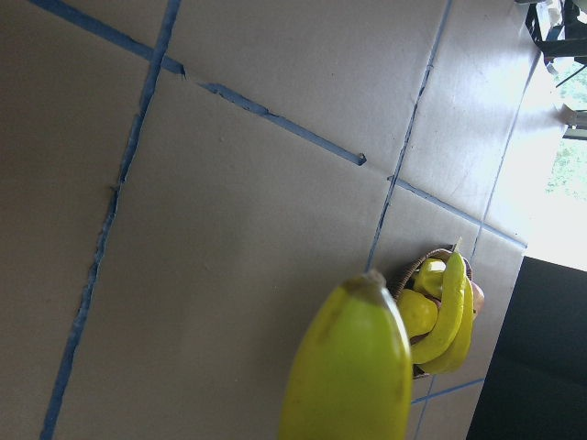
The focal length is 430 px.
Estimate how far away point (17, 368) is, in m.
0.316
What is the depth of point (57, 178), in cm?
30.5
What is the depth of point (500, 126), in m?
0.875
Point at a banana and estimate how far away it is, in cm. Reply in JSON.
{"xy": [349, 385], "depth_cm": 12.2}
